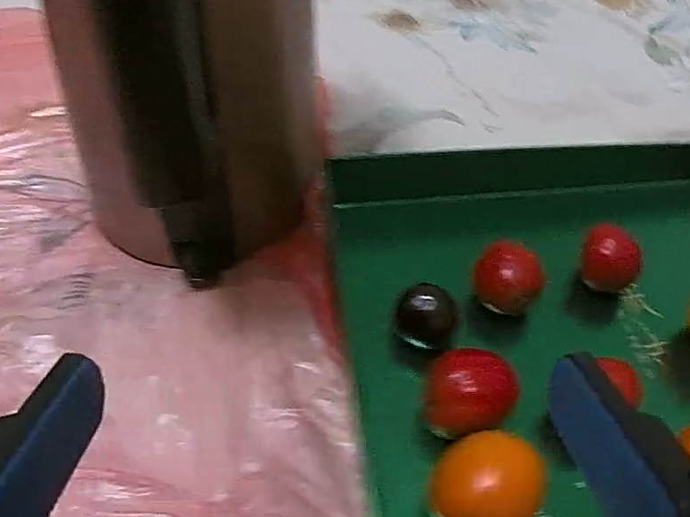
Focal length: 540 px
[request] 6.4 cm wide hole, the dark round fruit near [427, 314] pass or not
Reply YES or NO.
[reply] YES.
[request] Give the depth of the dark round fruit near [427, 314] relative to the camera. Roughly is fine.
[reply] Looks like 0.21 m.
